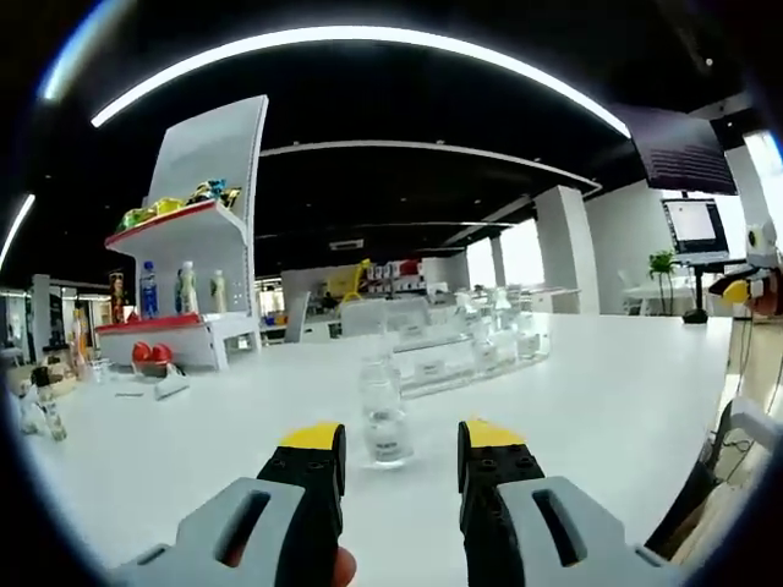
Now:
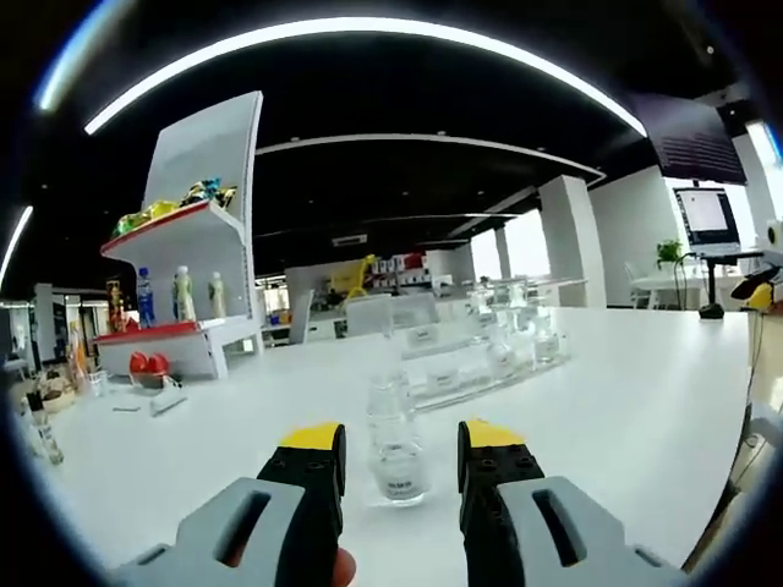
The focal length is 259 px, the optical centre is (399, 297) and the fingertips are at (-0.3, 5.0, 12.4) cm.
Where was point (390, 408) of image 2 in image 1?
[379, 377]
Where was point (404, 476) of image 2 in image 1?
[389, 436]
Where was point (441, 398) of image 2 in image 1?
[428, 386]
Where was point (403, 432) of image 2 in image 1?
[390, 401]
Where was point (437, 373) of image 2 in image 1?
[424, 363]
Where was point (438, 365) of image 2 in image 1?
[426, 356]
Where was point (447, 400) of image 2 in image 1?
[433, 388]
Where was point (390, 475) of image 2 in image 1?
[378, 436]
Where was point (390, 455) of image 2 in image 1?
[380, 424]
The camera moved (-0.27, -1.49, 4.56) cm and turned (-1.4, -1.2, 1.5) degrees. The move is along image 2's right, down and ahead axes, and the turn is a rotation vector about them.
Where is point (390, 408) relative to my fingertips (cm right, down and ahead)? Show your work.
In image 1: (379, 377)
Lens distortion: too large to triangulate
Depth by eye ≈ 18.8 cm
Right of the camera ≈ -0.7 cm
Down from the camera ≈ 8.6 cm
Offset = (right, down, depth) − fingertips = (-0.7, 8.6, 18.8) − (-0.3, 5.0, 12.4) = (-0.4, 3.6, 6.4) cm
Would the fingertips close on that exact spot? no
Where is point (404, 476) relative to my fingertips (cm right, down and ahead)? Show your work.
In image 1: (389, 436)
Lens distortion: too large to triangulate
Depth by eye ≈ 16.0 cm
Right of the camera ≈ 0.3 cm
Down from the camera ≈ 13.4 cm
Offset = (right, down, depth) − fingertips = (0.3, 13.4, 16.0) − (-0.3, 5.0, 12.4) = (0.6, 8.4, 3.6) cm
Would the fingertips close on that exact spot? no
